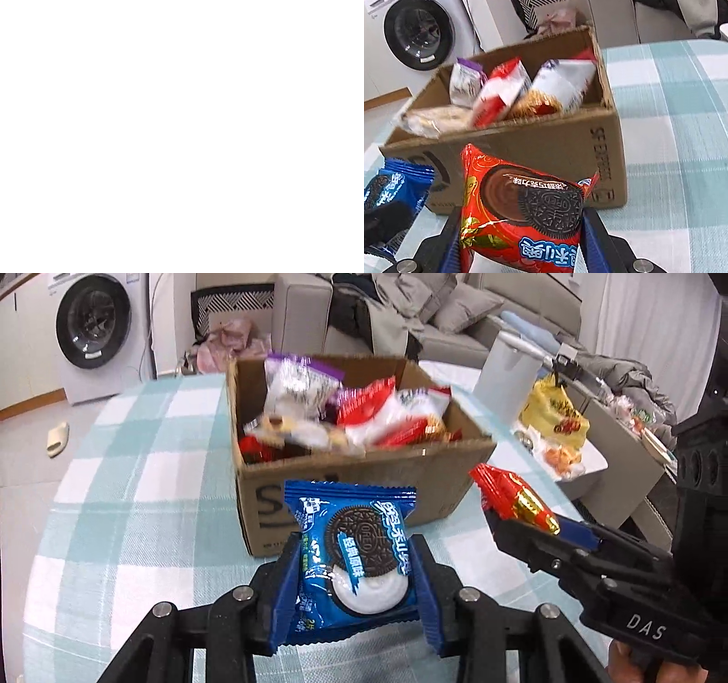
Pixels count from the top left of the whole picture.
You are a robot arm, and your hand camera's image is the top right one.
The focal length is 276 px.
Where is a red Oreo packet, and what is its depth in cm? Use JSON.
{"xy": [524, 217], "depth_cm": 10.7}
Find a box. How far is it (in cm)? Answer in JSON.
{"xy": [555, 146], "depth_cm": 19.9}
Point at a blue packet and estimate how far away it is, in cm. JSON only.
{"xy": [396, 184], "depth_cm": 16.5}
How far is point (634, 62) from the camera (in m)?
0.437
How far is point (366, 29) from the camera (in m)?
1.695
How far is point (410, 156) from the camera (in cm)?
23.8
